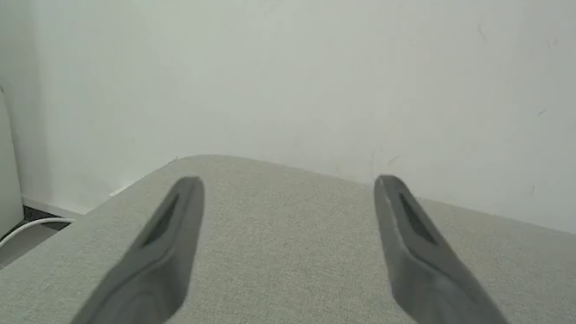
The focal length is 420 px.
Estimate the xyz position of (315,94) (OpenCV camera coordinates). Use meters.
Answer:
(0.046, -0.116, 0.713)

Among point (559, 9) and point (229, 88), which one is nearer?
point (559, 9)

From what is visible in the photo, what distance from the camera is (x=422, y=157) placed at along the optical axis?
705mm

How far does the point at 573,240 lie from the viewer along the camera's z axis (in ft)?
1.59

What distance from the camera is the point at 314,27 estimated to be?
0.67m

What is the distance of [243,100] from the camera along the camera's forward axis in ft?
2.48

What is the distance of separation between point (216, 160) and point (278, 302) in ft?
1.08

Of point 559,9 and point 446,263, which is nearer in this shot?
point 446,263

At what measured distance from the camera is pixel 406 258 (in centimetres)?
7.9

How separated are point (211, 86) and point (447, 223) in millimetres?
467

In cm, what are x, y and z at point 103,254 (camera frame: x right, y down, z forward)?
(-17.1, 8.5, 40.5)

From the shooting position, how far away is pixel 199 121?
79.9 cm

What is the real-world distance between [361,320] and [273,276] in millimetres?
85

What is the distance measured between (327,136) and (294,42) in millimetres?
171

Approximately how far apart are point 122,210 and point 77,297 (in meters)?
0.14

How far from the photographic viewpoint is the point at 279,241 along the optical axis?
1.415 feet

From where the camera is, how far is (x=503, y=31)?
23.40 inches

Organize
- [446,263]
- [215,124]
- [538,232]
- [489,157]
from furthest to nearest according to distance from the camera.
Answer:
[215,124], [489,157], [538,232], [446,263]

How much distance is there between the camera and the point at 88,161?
3.014ft

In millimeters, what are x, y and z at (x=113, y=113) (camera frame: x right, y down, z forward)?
(-346, -97, 849)

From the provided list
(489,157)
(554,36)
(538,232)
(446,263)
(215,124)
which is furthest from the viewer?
(215,124)

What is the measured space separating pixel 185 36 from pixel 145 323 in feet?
2.38

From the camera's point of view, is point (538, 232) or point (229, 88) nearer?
point (538, 232)
